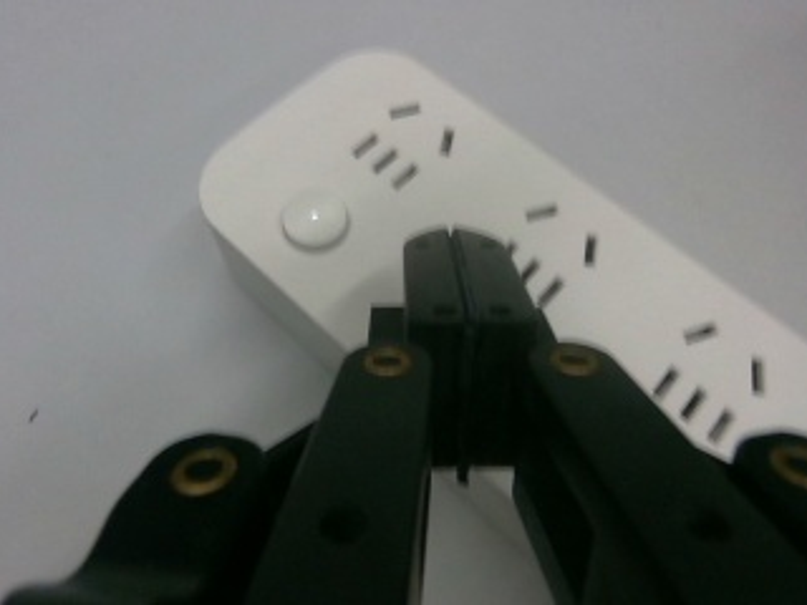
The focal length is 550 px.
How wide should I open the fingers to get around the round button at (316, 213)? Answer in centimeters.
around 1.4 cm

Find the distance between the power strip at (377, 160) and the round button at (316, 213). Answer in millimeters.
around 20 mm

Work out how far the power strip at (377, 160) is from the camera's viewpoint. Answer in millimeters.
around 129 mm

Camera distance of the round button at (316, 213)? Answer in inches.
around 4.8 in

